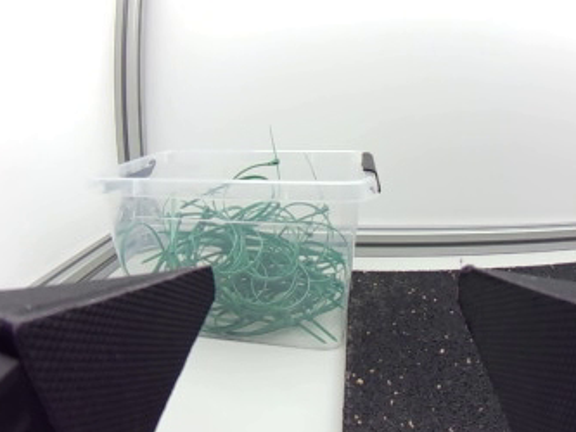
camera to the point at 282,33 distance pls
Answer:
56.2 cm or so.
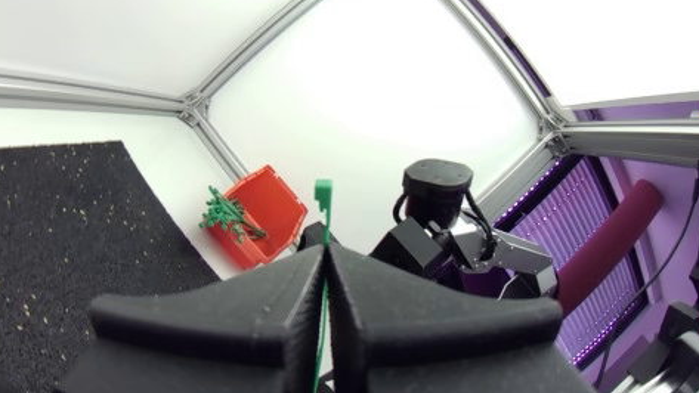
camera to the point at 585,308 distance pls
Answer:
275.8 cm or so.
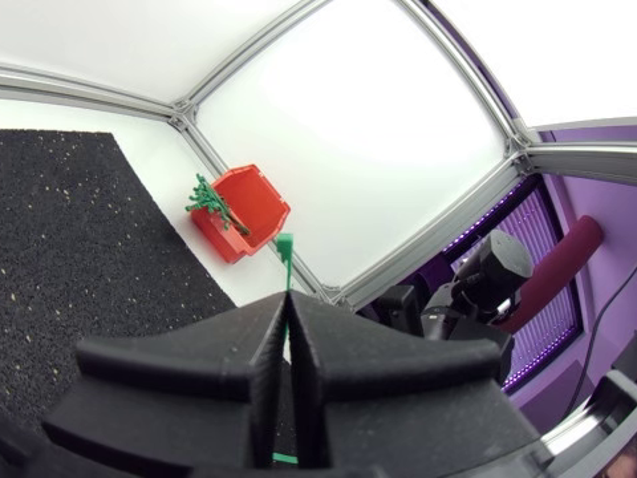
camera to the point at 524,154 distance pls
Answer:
69.1 cm or so.
